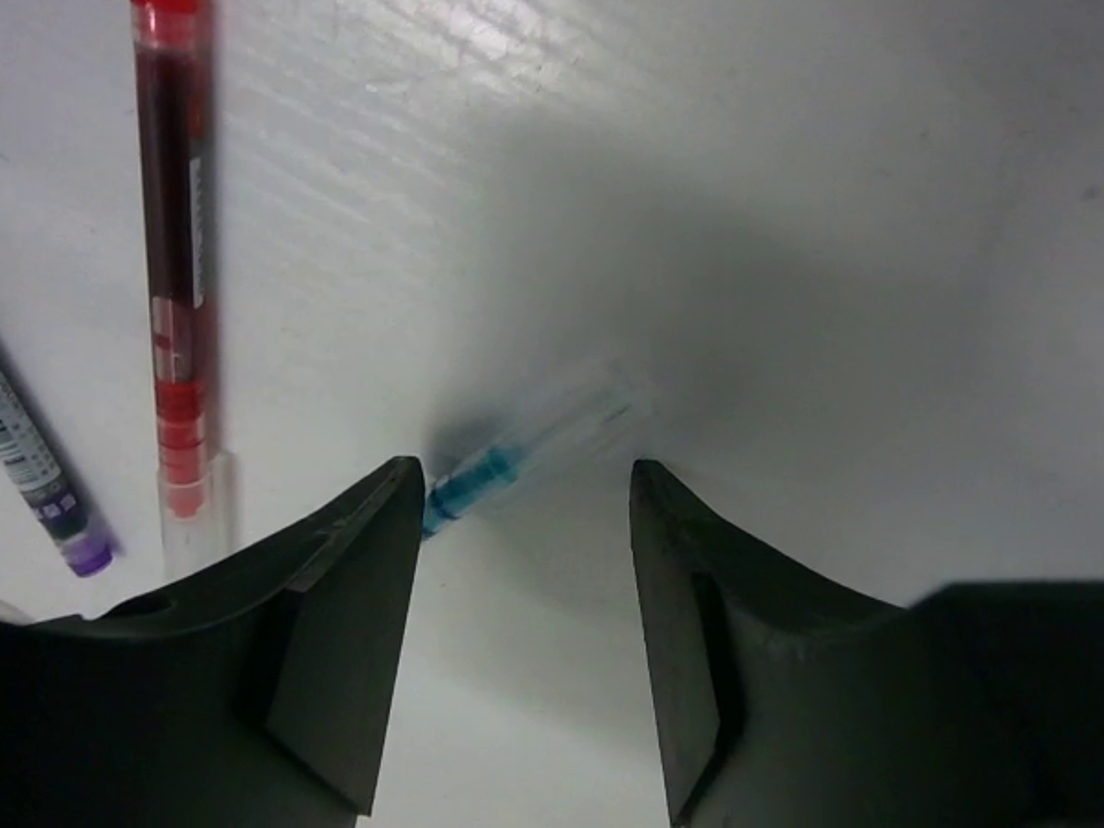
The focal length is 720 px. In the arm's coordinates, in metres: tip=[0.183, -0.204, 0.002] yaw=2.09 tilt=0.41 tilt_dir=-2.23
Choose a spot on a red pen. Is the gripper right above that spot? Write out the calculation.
Red pen: at (168, 0)
Spot straight below the gripper: (523, 473)
Error right in the picture ~ -0.054 m
Error up in the picture ~ 0.087 m
Picture right, in the arm's axes = (cos(yaw), sin(yaw)) = (cos(2.09), sin(2.09)) = (-0.496, 0.868)
Picture up, in the arm's axes = (-sin(yaw), cos(yaw)) = (-0.868, -0.496)
Move = error right * picture right + error up * picture up = -0.054 * (-0.496, 0.868) + 0.087 * (-0.868, -0.496) = (-0.049, -0.090) m
New position = tip + move = (0.183, -0.204) + (-0.049, -0.090) = (0.134, -0.294) m
Distance to move = sqrt((-0.049)**2 + (-0.090)**2) = 0.102 m
Lined up (within 0.02 m)? 0.102 >= 0.02, so no
